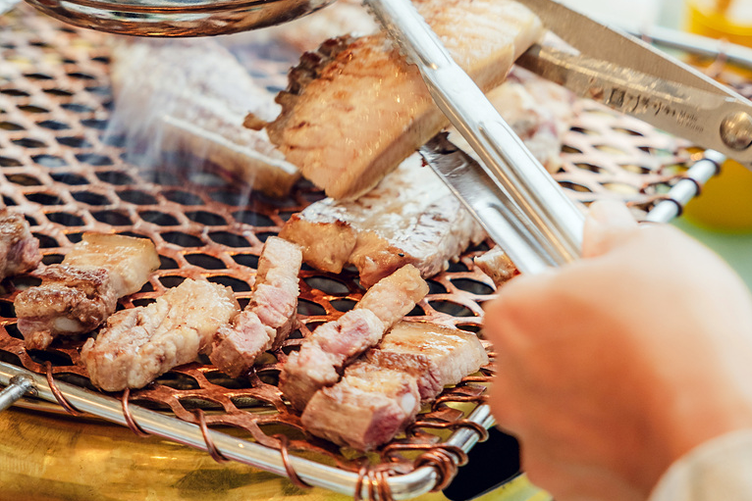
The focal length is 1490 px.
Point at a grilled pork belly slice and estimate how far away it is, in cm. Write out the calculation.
Location: (424, 197)
Edges: (318, 268), (574, 100)
Size in pixels = √((574 - 318)² + (268 - 100)²) = 306 px
Actual size ≈ 12.1 cm
Distance = focal length · actual size / size in pixels = 1490 · 12.1 / 306 = 58.9 cm
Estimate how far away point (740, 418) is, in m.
0.457
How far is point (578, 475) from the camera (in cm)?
48.2
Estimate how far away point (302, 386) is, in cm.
52.4
